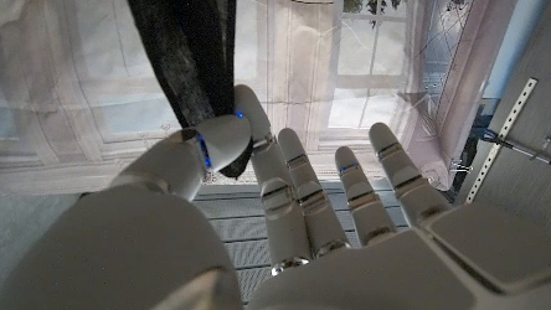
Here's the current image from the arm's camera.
Input: What's the distance to the surface at column 421, row 110 from the camera position?
Output: around 0.746m
Input: Which one's further back, the surface at column 258, row 60 or the surface at column 546, row 123?
Output: the surface at column 546, row 123
Input: Guess how far the surface at column 515, row 187 is from the lens.
Output: around 1.487m
Input: Estimate how far from the lens the surface at column 453, row 15 is.
Output: around 0.724m
Input: The surface at column 421, row 124 is how far from the camera?
Output: around 0.754m
Input: If you stretched a string from the surface at column 421, row 124 straight to the surface at column 421, row 110, how long would it be?
Output: around 0.035m
